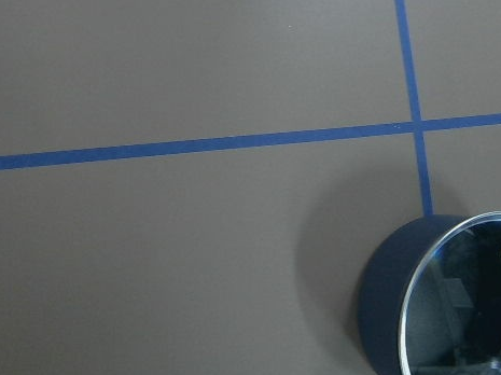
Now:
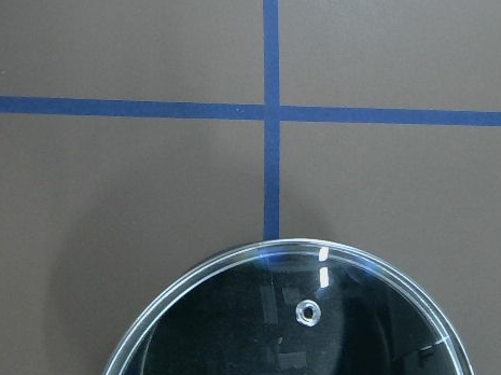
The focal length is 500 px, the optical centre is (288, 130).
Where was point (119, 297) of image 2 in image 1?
[340, 264]
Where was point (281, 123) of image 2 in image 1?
[424, 133]
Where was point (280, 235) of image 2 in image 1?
[433, 210]
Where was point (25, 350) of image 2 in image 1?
[287, 307]
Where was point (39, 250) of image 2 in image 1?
[285, 239]
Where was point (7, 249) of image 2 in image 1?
[265, 241]
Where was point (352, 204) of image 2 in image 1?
[475, 183]
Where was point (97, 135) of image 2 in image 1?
[309, 155]
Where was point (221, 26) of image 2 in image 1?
[377, 69]
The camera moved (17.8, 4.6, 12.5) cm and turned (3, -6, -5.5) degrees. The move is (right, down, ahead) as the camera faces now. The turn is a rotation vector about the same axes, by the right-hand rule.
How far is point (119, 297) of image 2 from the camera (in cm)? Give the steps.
In image 1: (340, 264)
Lens distortion: small
Without the rotation = (340, 264) rotated by (-3, 6, 5.5) degrees = (380, 302)
Shift in x = 380 - 119 = 261 px
Pixels from centre = 380 - 288 = 92 px
Depth = (focal length * move right - pixels from centre * move ahead) / shift = (500 * 17.8 - 92 * 12.5) / 261 = (8900 - 1150) / 261 = 7750 / 261 = 29.7 cm
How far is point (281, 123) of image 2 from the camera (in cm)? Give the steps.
In image 1: (424, 133)
Lens distortion: small
Without the rotation = (424, 133) rotated by (-3, 6, 5.5) degrees = (480, 176)
Shift in x = 480 - 281 = 199 px
Pixels from centre = 480 - 288 = 192 px
Depth = (focal length * move right - pixels from centre * move ahead) / shift = (500 * 17.8 - 192 * 12.5) / 199 = (8900 - 2400) / 199 = 6500 / 199 = 32.7 cm
